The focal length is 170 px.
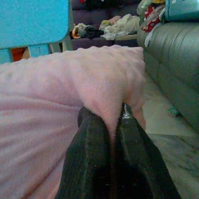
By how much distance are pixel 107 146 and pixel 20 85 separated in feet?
0.29

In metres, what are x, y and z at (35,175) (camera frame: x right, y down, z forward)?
(-0.033, 0.039, 0.085)

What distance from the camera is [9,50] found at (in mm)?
395

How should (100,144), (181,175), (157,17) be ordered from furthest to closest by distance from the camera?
1. (157,17)
2. (181,175)
3. (100,144)

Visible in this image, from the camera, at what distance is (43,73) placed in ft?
0.39

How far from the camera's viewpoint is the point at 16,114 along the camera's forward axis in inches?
4.15

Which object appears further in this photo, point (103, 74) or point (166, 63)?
point (166, 63)

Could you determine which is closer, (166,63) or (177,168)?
(177,168)

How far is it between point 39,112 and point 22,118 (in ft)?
0.04

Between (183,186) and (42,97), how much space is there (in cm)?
62.3

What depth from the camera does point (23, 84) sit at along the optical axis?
0.394ft

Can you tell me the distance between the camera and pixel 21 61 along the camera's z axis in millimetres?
172

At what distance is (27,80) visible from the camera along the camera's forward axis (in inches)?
4.80

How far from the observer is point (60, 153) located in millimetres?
96

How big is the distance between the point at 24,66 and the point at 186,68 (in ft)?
2.05

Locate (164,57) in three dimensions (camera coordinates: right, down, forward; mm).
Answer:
(324, -209, 849)

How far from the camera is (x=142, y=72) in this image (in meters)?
0.14

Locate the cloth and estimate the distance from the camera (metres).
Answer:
(112, 112), 0.075 metres
